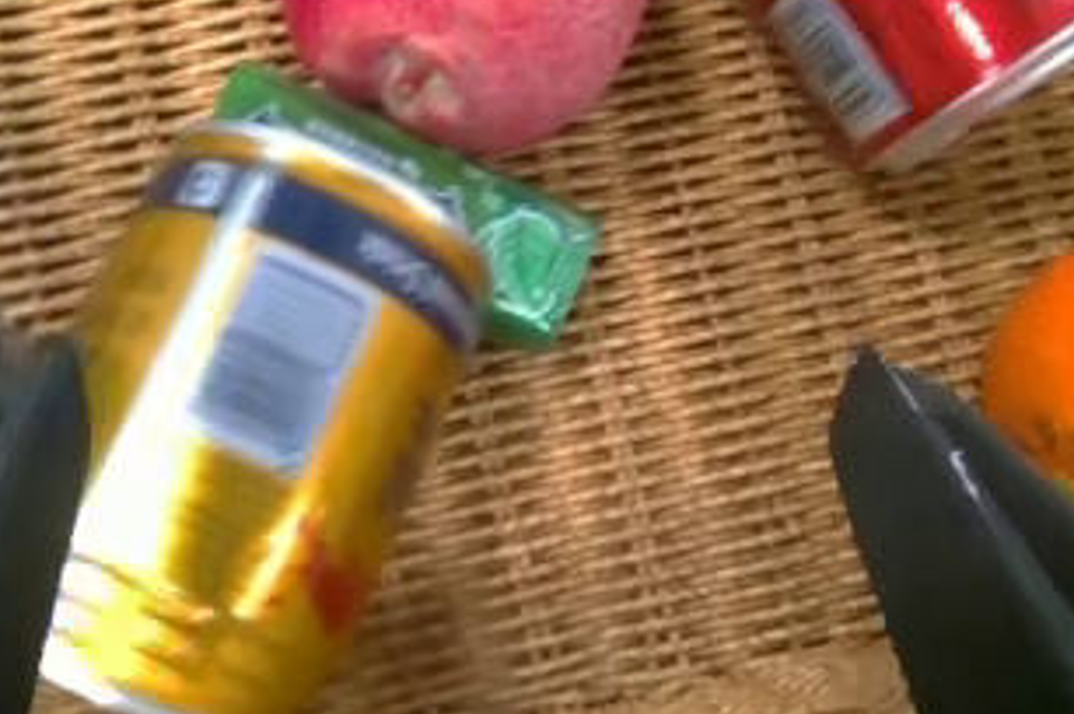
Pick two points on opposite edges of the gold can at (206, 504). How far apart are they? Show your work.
True span ≈ 9.8 cm
Edges: (119, 713), (357, 146)
Span in the image = √((357 - 119)² + (713 - 146)²) = 615 px
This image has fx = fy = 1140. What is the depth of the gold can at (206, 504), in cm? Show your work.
Depth = focal length × true span / span in the image = 1140 × 9.8 / 615 = 18.2 cm
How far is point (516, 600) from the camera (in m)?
0.243
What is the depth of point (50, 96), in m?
0.252
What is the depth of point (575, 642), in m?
0.242
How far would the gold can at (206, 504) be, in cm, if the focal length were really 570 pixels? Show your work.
Depth = focal length × true span / span in the image = 570 × 9.8 / 615 = 9.1 cm
